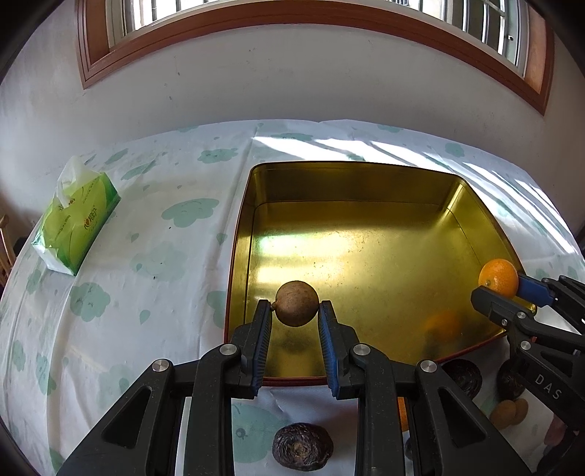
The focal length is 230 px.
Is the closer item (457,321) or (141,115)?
(457,321)

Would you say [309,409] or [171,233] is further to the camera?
[171,233]

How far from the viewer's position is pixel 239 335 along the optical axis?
0.085m

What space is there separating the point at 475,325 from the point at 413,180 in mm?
159

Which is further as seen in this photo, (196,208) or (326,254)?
(196,208)

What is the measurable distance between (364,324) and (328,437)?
0.084 m

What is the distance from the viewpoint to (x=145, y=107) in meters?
0.441

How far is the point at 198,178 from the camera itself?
0.269 m

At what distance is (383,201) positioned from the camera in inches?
9.15

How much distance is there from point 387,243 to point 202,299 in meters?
0.171

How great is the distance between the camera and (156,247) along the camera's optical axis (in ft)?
0.646

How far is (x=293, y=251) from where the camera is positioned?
0.637 feet

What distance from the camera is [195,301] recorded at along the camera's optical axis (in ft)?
0.534

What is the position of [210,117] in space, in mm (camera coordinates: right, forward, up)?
(-220, 492, 343)

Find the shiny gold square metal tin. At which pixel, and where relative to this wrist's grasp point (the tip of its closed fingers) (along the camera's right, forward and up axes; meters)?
(350, 190), offset (0.059, 0.092, 0.093)

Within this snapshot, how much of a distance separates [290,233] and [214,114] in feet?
1.574

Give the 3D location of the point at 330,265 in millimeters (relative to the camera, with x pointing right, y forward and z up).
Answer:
(30, 185, -15)

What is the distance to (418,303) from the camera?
16.0 centimetres

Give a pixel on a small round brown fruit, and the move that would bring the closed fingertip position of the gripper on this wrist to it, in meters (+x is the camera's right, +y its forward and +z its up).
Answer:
(296,302), offset (0.002, -0.018, 0.007)
